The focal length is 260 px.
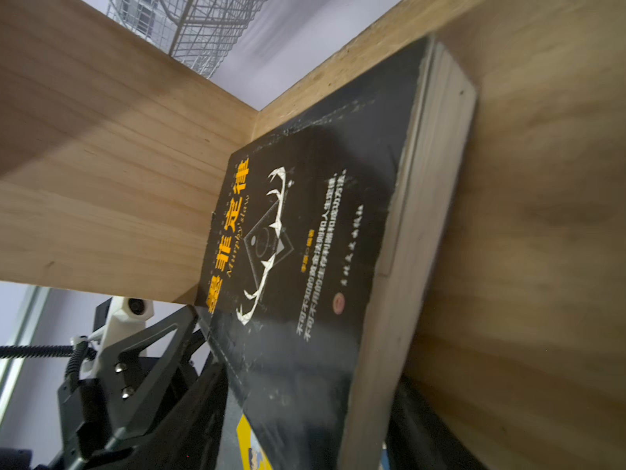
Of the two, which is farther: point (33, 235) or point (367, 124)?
point (33, 235)

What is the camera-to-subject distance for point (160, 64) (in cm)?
22.3

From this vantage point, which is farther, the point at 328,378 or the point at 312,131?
the point at 312,131

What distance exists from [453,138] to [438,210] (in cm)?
2.2

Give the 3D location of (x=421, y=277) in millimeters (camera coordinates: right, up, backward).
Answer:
(32, -12, -81)

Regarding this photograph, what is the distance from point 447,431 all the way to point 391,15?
183 mm

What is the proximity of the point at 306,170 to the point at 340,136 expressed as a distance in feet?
0.07

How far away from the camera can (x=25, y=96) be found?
17.2 cm

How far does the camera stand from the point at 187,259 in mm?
241

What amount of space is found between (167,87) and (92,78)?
5.3 cm

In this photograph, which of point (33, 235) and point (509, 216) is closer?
point (509, 216)

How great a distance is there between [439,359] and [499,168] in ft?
0.20

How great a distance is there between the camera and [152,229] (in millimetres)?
223

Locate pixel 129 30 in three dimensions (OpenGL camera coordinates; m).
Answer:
(-0.153, 0.159, -0.208)

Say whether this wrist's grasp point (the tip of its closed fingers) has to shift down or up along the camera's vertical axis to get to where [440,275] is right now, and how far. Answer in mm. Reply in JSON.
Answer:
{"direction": "up", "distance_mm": 34}

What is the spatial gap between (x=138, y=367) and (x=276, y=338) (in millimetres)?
164

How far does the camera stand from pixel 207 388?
0.08 metres

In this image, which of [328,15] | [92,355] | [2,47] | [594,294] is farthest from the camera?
[328,15]

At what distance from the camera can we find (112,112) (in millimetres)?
203

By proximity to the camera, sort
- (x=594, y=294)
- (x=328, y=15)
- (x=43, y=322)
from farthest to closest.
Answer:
1. (x=43, y=322)
2. (x=328, y=15)
3. (x=594, y=294)

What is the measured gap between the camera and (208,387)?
0.255ft

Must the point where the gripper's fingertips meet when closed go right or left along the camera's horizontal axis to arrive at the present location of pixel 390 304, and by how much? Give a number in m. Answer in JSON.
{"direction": "right", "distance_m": 0.026}

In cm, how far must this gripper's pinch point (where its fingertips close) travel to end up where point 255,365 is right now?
2.8

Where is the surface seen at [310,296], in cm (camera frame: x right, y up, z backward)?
(-0.1, -2.0, -9.3)

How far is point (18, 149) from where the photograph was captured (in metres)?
0.17

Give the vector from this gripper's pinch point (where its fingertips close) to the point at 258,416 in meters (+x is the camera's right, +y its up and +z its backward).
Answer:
(-0.016, -0.018, -0.008)

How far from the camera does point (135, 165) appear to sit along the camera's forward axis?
0.21 meters
